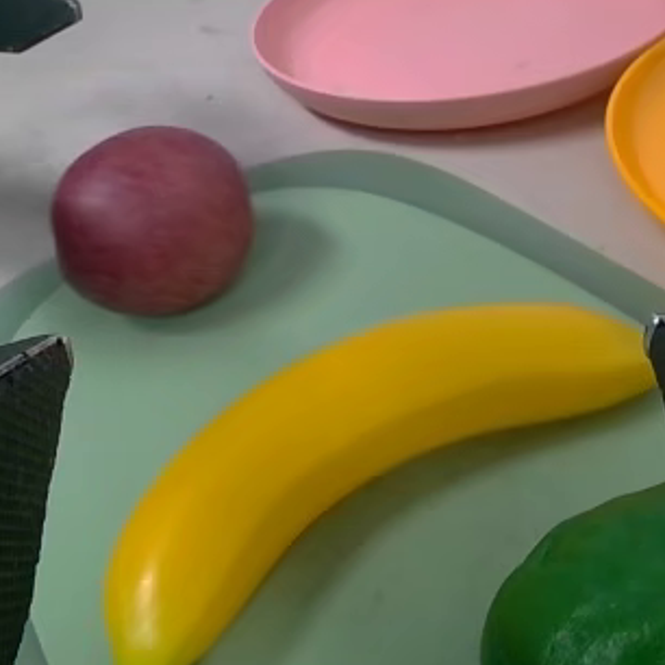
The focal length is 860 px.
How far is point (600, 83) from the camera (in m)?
0.313
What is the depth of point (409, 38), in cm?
39.5
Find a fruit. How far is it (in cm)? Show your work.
Pixel: (418, 383)
Edge pixels: (112, 641), (559, 307)
Apparent size = √((559 − 112)² + (641 − 307)²) = 558 px
True size ≈ 12.8 cm
Distance = focal length × true size / apparent size = 860 × 12.8 / 558 = 19.7 cm
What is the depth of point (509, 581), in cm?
15.0
